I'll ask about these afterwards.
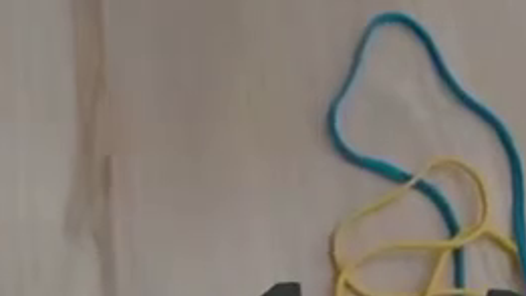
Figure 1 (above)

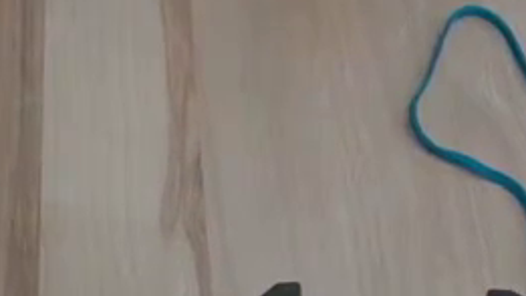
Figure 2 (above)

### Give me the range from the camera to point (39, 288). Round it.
19 cm

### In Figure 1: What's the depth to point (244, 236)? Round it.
21 cm

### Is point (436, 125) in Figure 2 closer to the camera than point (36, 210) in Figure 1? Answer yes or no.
no

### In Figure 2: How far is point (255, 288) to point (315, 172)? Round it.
4 cm

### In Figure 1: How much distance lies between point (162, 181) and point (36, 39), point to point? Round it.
6 cm

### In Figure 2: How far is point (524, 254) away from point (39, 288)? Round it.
15 cm

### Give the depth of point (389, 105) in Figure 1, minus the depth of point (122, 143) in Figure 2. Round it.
3 cm

